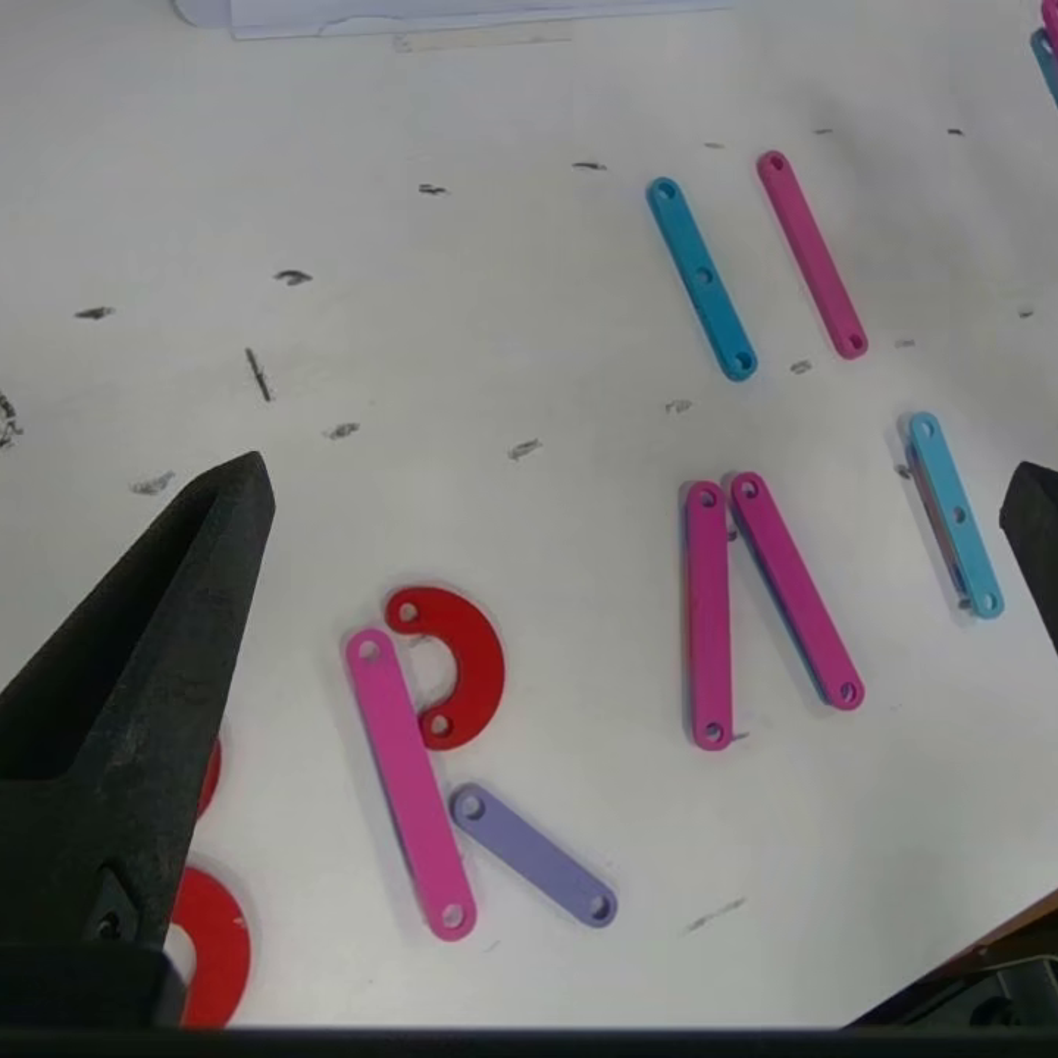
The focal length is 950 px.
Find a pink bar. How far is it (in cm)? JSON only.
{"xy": [707, 526], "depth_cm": 46.6}
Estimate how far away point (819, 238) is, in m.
0.541
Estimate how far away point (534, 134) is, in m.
0.499
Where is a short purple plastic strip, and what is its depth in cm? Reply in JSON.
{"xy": [491, 825], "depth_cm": 40.1}
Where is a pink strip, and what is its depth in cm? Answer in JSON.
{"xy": [413, 795], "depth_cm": 38.7}
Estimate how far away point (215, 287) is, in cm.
42.0
